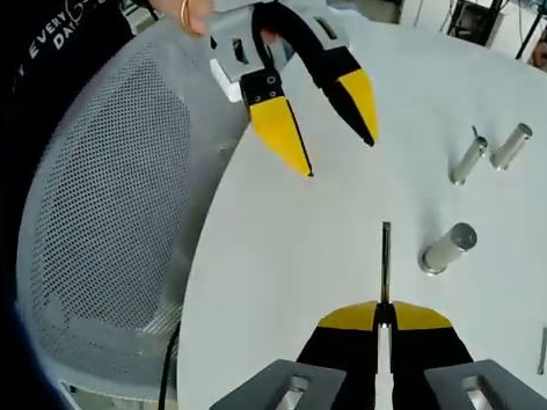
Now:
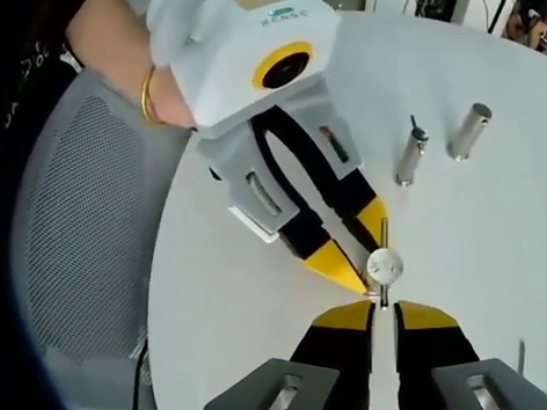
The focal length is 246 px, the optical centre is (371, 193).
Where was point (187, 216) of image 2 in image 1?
[249, 188]
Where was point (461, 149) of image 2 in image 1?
[502, 161]
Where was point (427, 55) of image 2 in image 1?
[471, 76]
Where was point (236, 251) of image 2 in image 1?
[304, 226]
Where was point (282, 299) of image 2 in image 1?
[347, 272]
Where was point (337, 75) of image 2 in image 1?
[396, 84]
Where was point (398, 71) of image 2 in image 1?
[447, 88]
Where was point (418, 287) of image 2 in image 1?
[466, 271]
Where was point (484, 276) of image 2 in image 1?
[517, 268]
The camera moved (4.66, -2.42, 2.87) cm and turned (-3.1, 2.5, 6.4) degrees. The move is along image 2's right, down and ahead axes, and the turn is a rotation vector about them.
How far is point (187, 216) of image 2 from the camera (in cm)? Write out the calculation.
Match in image 1: (249, 188)
Lens distortion: too large to triangulate
Depth ≈ 18.5 cm
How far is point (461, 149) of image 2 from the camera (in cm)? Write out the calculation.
Match in image 1: (502, 161)
Lens distortion: too large to triangulate
Depth ≈ 23.2 cm
